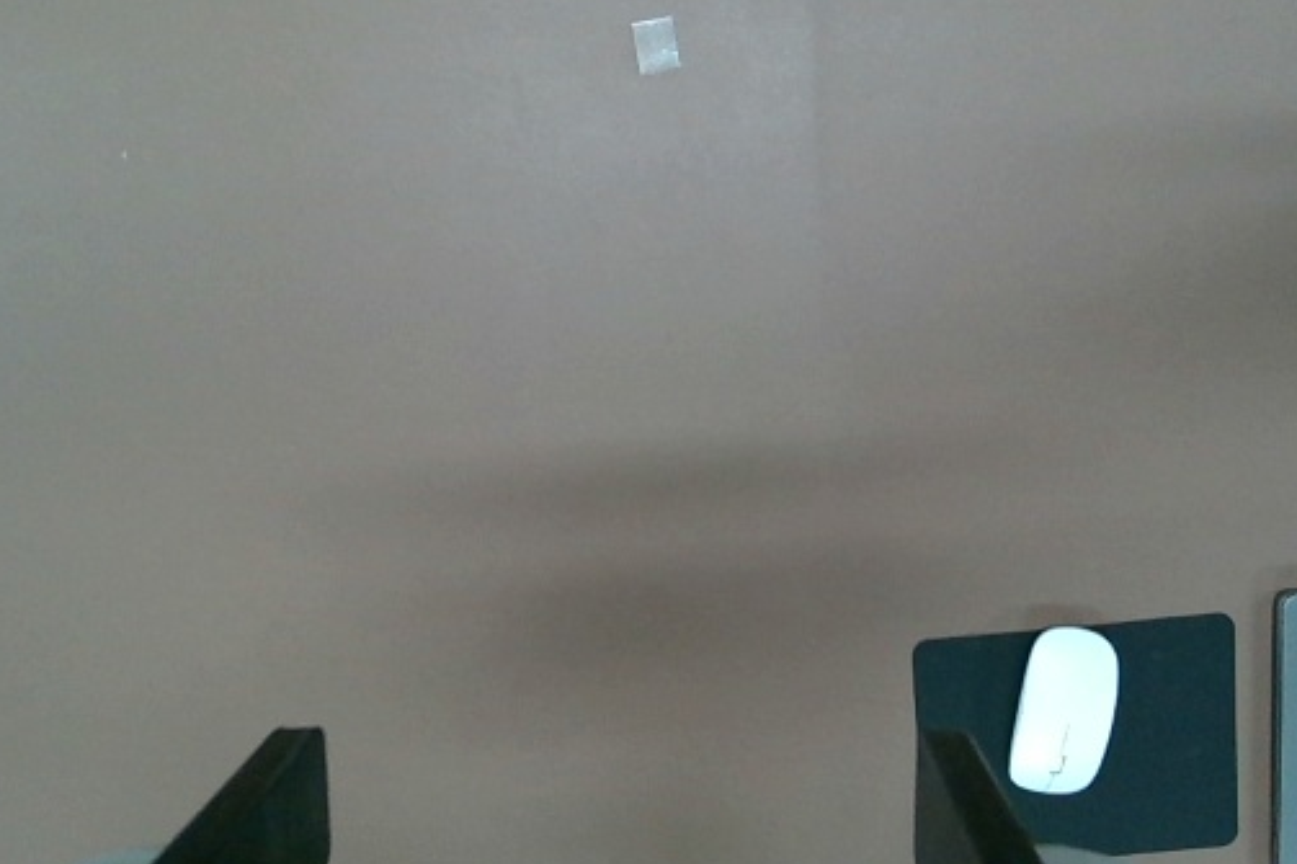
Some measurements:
Question: For the shortest reach from an image edge to the mouse, should the arm enter from the left or right edge?
Answer: right

Question: Trimming one side off the image so that the mouse is cut out, which side goes, the left or right?
Answer: right

